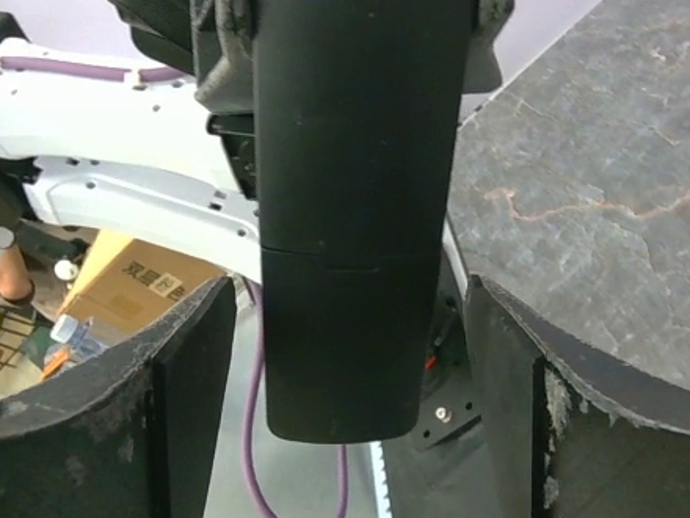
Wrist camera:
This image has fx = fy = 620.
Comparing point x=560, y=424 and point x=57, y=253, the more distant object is point x=57, y=253.
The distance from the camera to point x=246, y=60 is 11 cm.
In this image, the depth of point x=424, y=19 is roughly 10 cm.
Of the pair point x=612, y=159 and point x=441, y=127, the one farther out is point x=612, y=159.
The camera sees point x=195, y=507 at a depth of 11 cm.
